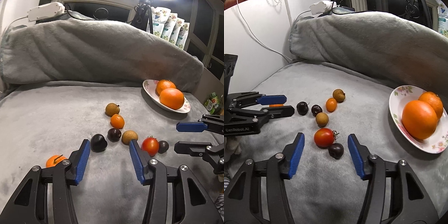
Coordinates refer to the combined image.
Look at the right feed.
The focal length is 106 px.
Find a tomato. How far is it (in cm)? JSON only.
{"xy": [324, 137], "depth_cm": 15.8}
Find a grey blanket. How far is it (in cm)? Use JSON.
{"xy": [358, 82], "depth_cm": 27.7}
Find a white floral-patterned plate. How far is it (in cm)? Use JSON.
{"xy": [397, 119], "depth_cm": 15.6}
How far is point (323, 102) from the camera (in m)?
0.244
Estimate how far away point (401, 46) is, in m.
0.156
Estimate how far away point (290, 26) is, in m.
0.359
